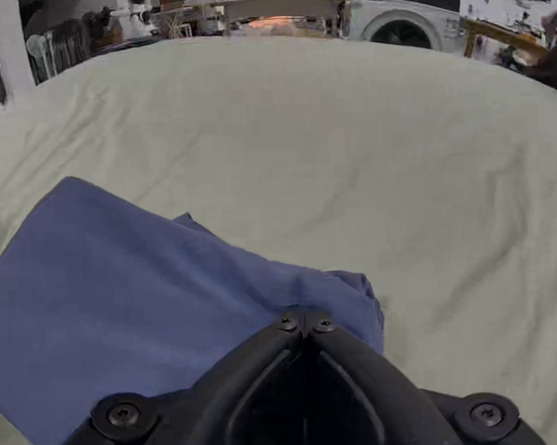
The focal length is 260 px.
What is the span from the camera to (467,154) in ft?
0.751

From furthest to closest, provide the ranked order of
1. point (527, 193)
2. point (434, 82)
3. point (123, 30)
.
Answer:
1. point (123, 30)
2. point (434, 82)
3. point (527, 193)

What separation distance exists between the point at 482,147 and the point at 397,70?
313 mm

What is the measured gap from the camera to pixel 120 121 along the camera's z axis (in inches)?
12.32

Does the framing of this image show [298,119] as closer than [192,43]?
Yes

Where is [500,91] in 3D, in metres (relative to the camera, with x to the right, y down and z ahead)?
(0.514, -0.294, 0.405)

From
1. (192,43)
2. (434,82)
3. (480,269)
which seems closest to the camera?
(480,269)

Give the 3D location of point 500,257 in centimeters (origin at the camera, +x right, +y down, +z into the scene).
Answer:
(16.3, 3.1, 14.7)

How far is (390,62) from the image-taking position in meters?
0.497

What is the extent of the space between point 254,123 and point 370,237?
7.43 inches

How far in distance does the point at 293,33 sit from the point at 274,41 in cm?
129.6

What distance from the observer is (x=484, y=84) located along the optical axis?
427mm

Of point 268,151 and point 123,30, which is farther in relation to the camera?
point 123,30

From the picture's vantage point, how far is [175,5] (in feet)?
11.990

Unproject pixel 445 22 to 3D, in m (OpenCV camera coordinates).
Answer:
(0.843, -1.009, 0.880)

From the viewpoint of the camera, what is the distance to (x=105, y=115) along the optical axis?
1.090ft

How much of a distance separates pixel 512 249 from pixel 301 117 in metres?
0.256

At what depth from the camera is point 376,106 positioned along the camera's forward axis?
309 millimetres

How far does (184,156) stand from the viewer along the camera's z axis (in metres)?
0.245

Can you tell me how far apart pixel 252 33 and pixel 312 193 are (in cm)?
202.1

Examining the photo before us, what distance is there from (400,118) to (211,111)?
0.241 m

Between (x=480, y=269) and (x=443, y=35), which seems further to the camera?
(x=443, y=35)

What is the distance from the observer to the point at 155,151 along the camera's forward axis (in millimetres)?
255
